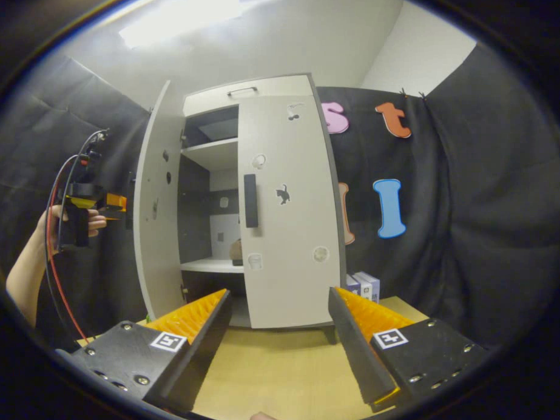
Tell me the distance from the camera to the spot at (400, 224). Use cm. Looking through the camera, the spot at (400, 224) is about 80.7 centimeters away.
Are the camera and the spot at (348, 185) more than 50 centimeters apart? Yes
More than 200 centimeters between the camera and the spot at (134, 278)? No
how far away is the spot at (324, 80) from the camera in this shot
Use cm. From the lens, the spot at (324, 80) is about 172.2 centimeters away.
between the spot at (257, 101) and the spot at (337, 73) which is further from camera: In terms of distance to the camera, between the spot at (257, 101) and the spot at (337, 73) the larger belongs to the spot at (337, 73).
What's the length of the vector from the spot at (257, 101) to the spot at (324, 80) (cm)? Measured point to point, the spot at (257, 101) and the spot at (324, 80) are 193.6 centimeters apart.
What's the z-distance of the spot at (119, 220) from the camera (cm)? The spot at (119, 220) appears at a camera distance of 81.8 centimeters.
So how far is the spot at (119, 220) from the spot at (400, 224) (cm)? The distance separating the spot at (119, 220) and the spot at (400, 224) is roughly 147.7 centimeters.
